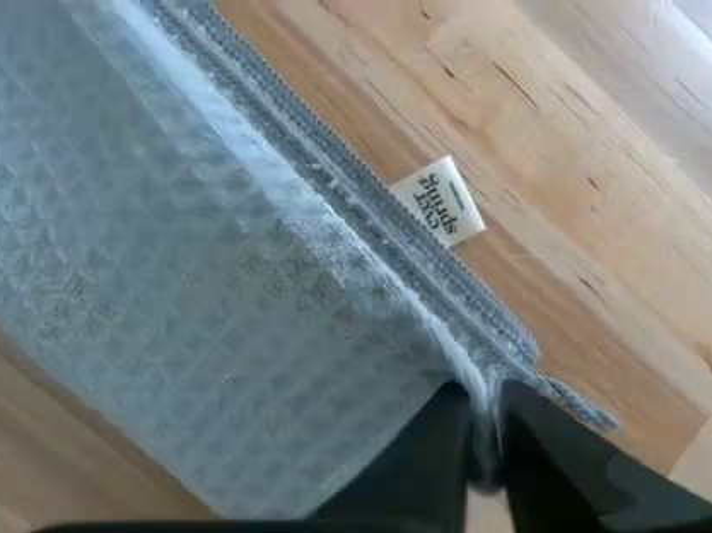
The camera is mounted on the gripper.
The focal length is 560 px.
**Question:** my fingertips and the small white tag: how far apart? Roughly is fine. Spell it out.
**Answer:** eight centimetres

